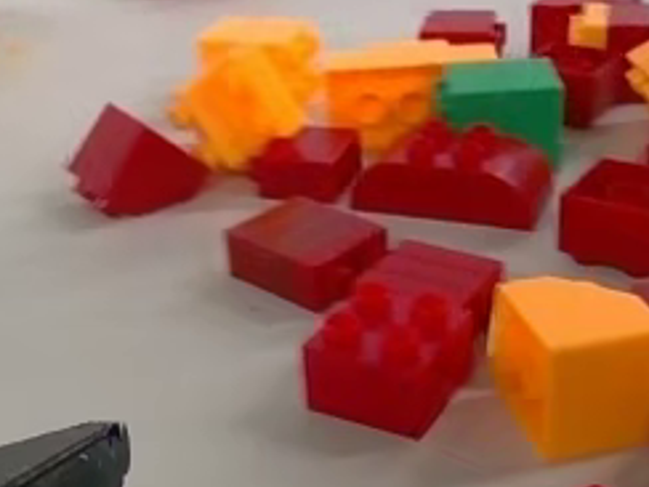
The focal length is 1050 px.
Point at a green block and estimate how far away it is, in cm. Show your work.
Position in the image: (512, 94)
Edge pixels: (444, 71), (563, 118)
Apparent span = sqrt((563 - 444)^2 + (118 - 71)^2) = 128 px
Actual span ≈ 4.5 cm
Distance = focal length * actual span / apparent span = 1050 * 4.5 / 128 = 36.9 cm
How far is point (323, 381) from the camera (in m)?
0.234
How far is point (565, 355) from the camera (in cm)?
20.8
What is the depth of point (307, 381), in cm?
23.7
